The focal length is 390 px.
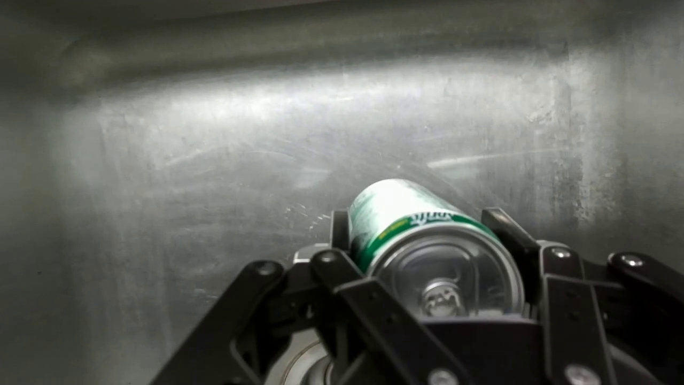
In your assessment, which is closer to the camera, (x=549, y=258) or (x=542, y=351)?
(x=542, y=351)

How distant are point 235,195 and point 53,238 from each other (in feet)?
0.390

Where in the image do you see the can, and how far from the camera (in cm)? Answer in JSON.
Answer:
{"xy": [432, 248], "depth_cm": 13.2}

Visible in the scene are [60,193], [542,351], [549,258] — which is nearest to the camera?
[542,351]

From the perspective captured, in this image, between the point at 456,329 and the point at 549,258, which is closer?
the point at 456,329

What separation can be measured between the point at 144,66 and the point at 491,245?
9.36 inches

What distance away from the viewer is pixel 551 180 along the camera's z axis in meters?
0.246

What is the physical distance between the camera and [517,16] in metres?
0.236

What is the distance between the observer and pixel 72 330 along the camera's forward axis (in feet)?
0.869

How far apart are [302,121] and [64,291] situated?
194 mm

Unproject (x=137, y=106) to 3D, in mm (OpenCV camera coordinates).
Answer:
(-136, -57, 258)

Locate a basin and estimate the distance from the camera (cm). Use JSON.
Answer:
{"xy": [224, 176], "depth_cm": 26.1}

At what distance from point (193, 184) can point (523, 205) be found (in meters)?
0.216

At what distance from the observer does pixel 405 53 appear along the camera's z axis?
0.244 meters

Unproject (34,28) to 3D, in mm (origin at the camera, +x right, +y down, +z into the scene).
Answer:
(-170, -90, 215)

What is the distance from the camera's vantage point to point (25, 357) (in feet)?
0.756

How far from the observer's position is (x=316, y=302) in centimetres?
11.9

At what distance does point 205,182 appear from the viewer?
0.262m

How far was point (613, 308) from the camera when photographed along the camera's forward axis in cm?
11.5
